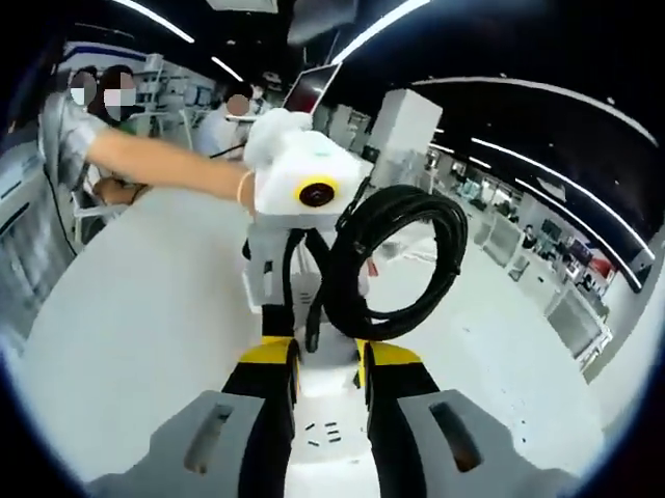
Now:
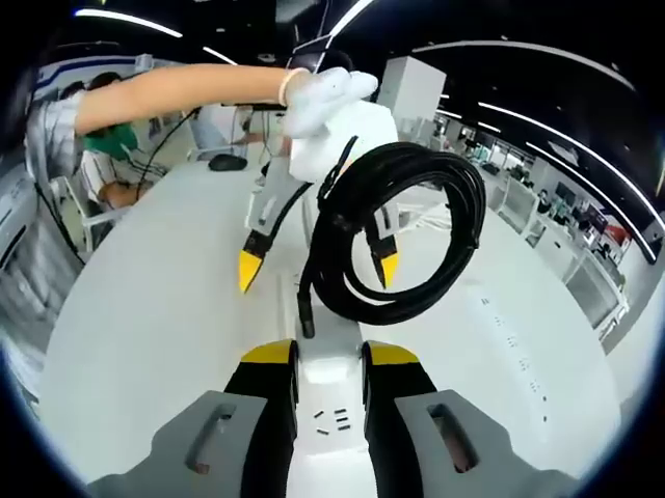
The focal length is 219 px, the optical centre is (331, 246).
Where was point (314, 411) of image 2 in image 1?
[306, 423]
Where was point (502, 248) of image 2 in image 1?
[485, 282]
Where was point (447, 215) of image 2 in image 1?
[432, 247]
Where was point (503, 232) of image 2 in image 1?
[486, 267]
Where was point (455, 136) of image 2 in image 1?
[446, 170]
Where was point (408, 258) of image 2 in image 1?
[394, 286]
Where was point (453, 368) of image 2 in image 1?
hidden
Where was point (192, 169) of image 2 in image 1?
hidden
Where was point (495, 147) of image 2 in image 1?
[484, 183]
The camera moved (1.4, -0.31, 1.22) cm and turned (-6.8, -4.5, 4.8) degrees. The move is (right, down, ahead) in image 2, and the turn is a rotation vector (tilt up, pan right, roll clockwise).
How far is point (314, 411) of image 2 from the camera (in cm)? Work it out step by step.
In image 1: (306, 423)
Lens distortion: too large to triangulate
Depth by eye ≈ 12.4 cm
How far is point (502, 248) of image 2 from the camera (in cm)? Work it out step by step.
In image 1: (485, 282)
Lens distortion: too large to triangulate
Depth by eye ≈ 50.5 cm
